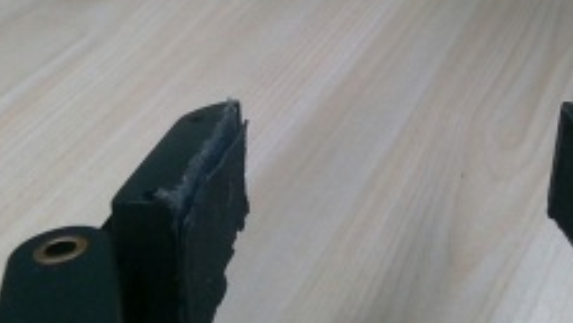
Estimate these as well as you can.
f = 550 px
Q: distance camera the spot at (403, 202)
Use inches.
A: It's about 6.9 inches away.
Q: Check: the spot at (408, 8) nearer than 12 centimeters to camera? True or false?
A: false
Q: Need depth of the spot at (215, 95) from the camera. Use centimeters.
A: That's 20.2 centimeters.
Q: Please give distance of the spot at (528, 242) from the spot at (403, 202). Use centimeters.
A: I get 4.0 centimeters.
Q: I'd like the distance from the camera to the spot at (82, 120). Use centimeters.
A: Somewhere near 19.6 centimeters.
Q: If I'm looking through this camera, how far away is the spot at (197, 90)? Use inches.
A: Maybe 8.0 inches.
